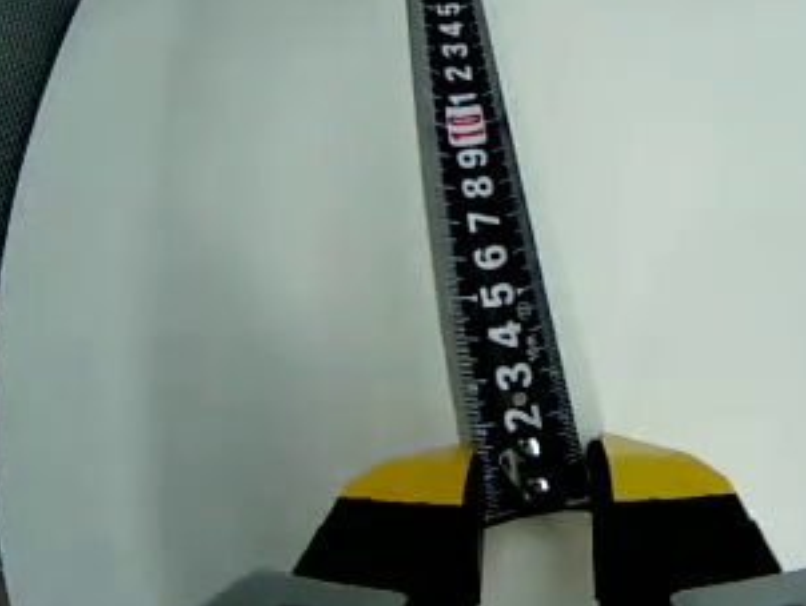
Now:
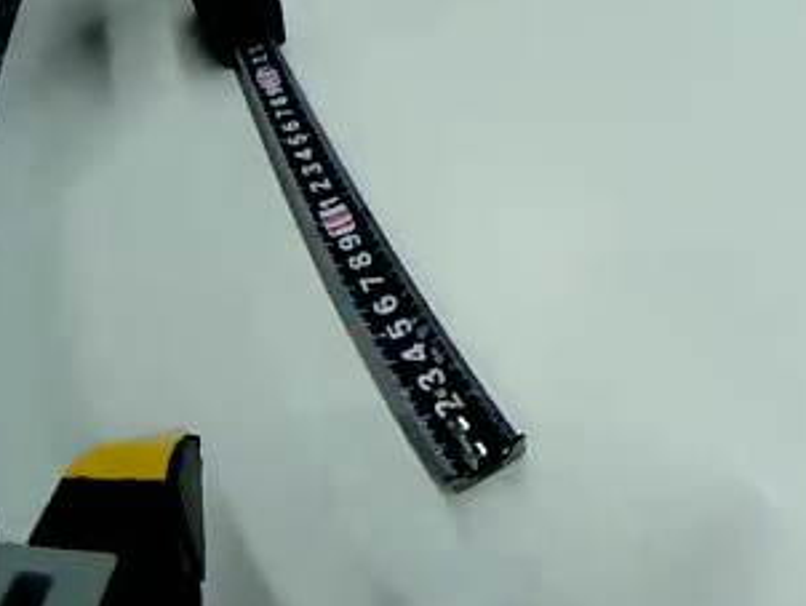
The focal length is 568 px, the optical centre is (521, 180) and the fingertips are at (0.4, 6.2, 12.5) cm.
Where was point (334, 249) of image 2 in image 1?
[450, 162]
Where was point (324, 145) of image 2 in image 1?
[478, 24]
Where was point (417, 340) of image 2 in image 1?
[513, 313]
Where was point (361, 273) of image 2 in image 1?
[474, 205]
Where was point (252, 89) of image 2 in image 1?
out of view
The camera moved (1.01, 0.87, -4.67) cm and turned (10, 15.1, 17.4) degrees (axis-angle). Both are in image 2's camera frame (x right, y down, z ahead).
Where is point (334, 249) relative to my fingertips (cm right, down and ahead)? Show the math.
Match in image 1: (450, 162)
Lens distortion: small
With the camera's turn undone = (450, 162) rotated by (-10, -15.1, -17.4) degrees = (302, 311)
Shift in y = 311 - 249 = 62 px
Pixels from centre = 311 - 180 = 131 px
Depth = (focal length * move down - pixels from centre * move ahead) / shift = (568 * 0.87 - 131 * (-4.67)) / 62 = (494.16 - (-611.77)) / 62 = 1105.93 / 62 = 17.8 cm
Right of the camera ~ -6.1 cm
Down from the camera ~ 2.3 cm
From the fingertips = (right, down, depth) - fingertips = (-6.1, 2.3, 17.8) - (0.4, 6.2, 12.5) = (-6.5, -3.9, 5.3) cm
Between the fingers? no
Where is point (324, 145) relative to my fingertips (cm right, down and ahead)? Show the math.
Match in image 1: (478, 24)
Lens distortion: too large to triangulate
Depth ~ 22.0 cm
Right of the camera ~ -8.0 cm
Down from the camera ~ -1.4 cm
From the fingertips = (right, down, depth) - fingertips = (-8.0, -1.4, 22.0) - (0.4, 6.2, 12.5) = (-8.4, -7.6, 9.5) cm
Between the fingers? no
